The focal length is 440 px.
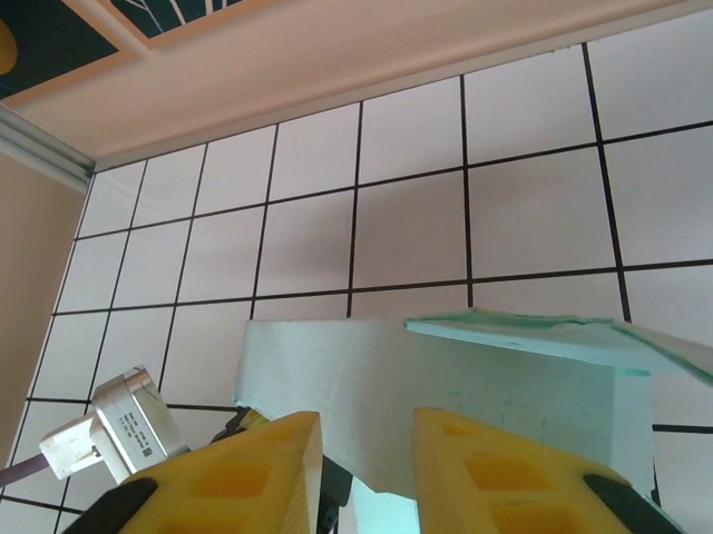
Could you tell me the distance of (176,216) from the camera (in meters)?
0.499

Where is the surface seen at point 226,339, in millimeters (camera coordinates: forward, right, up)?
(410, -121, -64)

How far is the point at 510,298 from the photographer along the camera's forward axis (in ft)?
1.037

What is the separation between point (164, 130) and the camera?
556mm

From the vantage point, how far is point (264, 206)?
0.447m

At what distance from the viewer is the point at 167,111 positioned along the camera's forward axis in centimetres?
52.8

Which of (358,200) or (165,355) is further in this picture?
(165,355)

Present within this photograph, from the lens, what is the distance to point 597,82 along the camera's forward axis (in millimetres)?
342

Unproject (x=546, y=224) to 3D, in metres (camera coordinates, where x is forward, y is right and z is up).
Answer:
(0.323, 0.140, 0.035)

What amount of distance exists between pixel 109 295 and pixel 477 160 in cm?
42.4

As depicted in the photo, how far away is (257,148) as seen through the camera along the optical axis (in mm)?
479

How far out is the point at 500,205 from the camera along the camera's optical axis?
0.342 m

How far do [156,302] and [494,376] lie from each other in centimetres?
42.6

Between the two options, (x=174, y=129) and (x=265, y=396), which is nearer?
(x=265, y=396)

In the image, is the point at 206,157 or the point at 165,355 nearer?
the point at 165,355

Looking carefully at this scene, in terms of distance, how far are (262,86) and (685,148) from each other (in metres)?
0.392

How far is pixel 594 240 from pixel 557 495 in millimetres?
288
